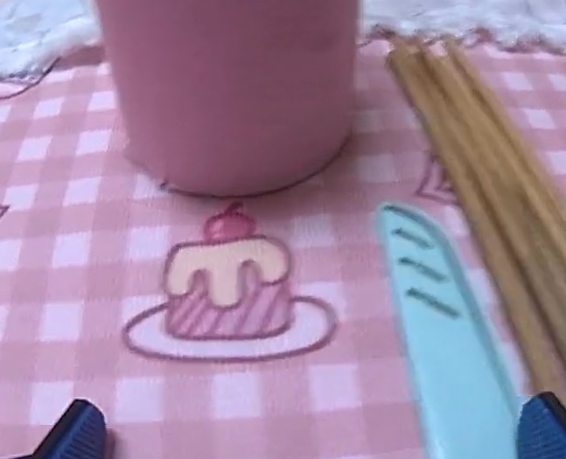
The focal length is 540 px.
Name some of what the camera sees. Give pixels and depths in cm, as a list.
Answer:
- pink cup (223, 2): 11.8 cm
- blue knife (441, 359): 12.9 cm

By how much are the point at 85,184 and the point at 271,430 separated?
10.3 cm

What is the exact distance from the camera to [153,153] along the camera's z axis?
163mm

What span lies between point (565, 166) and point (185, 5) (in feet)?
0.47

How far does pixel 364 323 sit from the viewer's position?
14.0 centimetres

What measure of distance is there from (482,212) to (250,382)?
89 millimetres

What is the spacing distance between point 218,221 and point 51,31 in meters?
0.15

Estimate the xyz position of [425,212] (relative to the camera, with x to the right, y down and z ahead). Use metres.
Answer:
(0.044, -0.006, 0.164)

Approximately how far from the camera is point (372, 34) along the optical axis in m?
0.22

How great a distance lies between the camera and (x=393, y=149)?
18.2 centimetres

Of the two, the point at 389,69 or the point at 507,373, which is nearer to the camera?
the point at 507,373

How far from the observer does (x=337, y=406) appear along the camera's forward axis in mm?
125

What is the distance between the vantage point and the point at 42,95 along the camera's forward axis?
8.07 inches

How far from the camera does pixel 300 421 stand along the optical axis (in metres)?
0.12

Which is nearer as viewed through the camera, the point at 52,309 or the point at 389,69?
the point at 52,309

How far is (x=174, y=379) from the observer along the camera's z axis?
5.12 inches

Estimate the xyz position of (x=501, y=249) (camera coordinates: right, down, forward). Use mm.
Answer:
(66, 6, 153)

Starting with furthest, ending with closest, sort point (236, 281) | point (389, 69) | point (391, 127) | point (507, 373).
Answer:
point (389, 69), point (391, 127), point (236, 281), point (507, 373)
